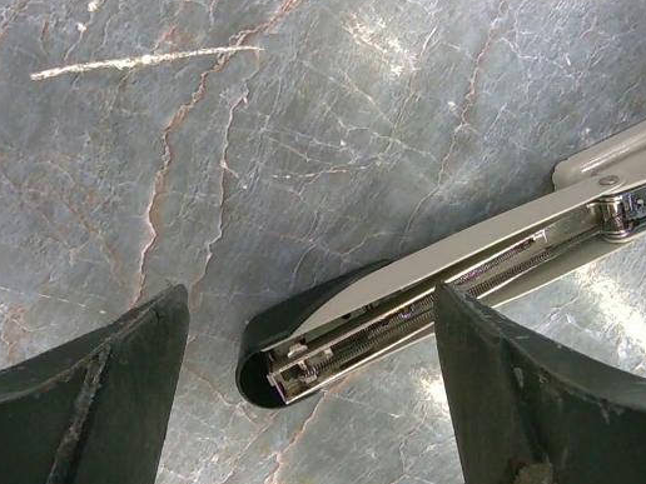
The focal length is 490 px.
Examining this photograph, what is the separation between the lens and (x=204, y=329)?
0.592 ft

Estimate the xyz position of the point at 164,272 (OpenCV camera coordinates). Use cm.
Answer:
(-5.5, 1.0, 17.1)

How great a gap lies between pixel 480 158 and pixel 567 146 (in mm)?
37

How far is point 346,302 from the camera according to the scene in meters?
0.162

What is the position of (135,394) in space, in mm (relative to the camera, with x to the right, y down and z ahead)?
(-41, 33, 106)

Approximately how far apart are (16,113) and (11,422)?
0.116m

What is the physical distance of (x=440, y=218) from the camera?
18.6 centimetres

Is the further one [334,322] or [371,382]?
[371,382]

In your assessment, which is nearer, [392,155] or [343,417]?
[392,155]

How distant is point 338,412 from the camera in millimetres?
204

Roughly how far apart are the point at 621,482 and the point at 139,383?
0.090 metres

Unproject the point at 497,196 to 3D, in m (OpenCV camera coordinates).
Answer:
(0.067, -0.017, 0.188)

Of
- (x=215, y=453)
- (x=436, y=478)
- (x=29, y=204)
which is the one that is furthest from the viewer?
(x=436, y=478)

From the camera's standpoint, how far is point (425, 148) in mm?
176

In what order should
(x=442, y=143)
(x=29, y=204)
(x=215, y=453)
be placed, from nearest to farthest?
(x=29, y=204) → (x=442, y=143) → (x=215, y=453)

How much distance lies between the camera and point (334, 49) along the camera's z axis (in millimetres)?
159

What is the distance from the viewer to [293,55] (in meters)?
0.157

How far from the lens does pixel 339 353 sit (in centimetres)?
16.6

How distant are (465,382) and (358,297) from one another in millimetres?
51

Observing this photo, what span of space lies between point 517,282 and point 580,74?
80mm

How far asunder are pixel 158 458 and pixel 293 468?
100 millimetres

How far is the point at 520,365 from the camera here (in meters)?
0.087

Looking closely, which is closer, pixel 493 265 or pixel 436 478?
pixel 493 265
